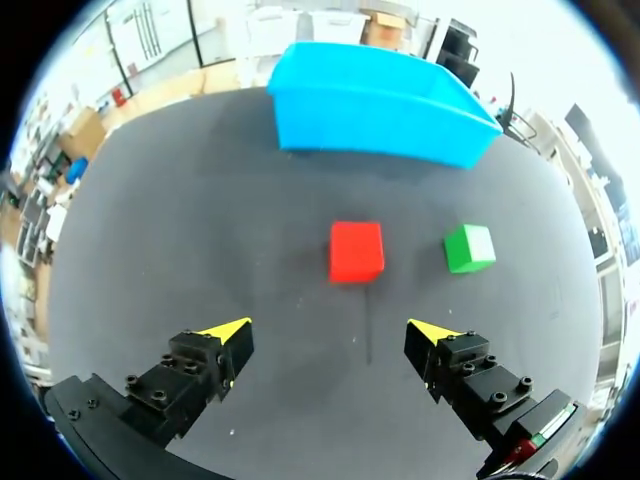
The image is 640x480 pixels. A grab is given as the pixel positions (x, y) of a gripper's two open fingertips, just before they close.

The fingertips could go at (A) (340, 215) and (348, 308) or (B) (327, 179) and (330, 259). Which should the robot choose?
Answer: A

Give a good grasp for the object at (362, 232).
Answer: [[311, 258], [386, 258]]

